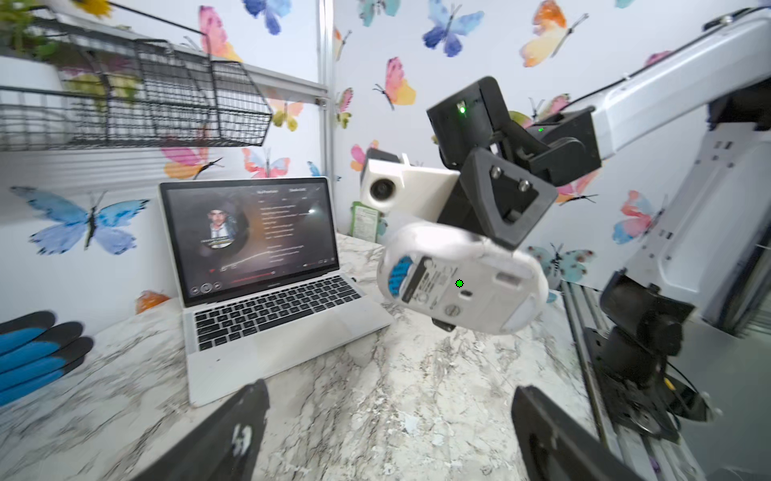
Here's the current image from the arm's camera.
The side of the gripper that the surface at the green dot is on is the right.
